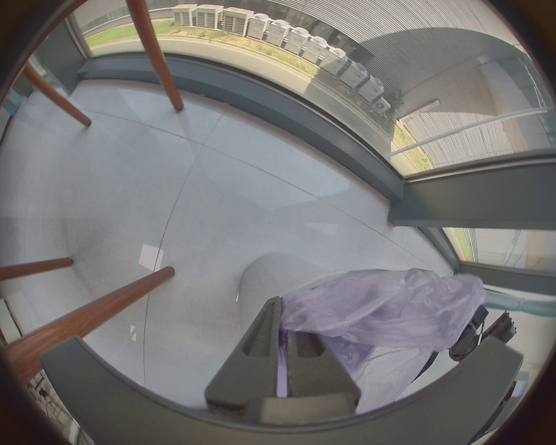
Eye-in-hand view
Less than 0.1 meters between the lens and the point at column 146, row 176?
No.

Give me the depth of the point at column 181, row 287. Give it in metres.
0.310 meters.

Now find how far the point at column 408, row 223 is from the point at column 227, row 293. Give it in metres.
0.613 meters.

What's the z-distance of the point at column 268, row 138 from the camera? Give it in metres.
0.366 meters.

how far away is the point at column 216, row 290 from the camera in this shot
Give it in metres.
0.335 meters.

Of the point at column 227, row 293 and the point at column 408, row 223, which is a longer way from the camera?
The point at column 408, row 223.

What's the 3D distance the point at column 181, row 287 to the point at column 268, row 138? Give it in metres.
0.434 meters.

